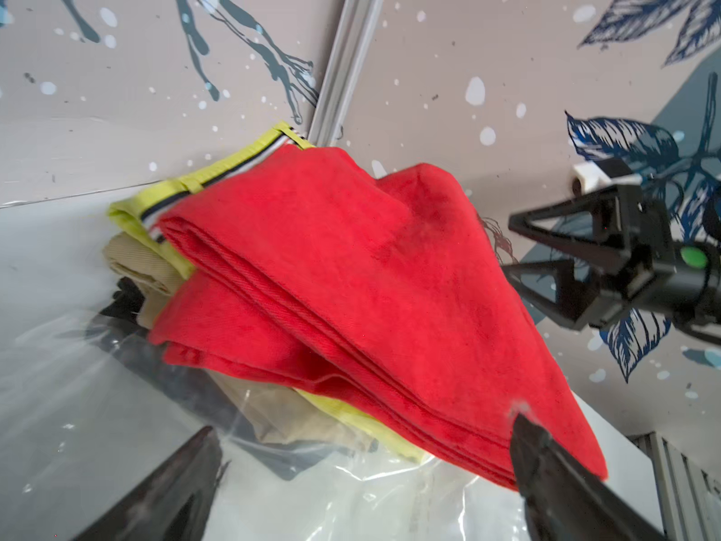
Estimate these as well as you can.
- Find which of the tan trousers at pixel (137, 262) and the point at (132, 89) lies farther from the camera.
= point at (132, 89)
- I'd like the distance from the camera to the point at (713, 258). Measure in centimetres. A rough figure will do. Leave out the unit.
= 21
- Camera distance of the point at (387, 367), in centimetres? A rough figure will do. Leave out the unit.
= 15
- Which of the two, the point at (294, 513) or the point at (512, 103), is further from the camera?
= point at (512, 103)
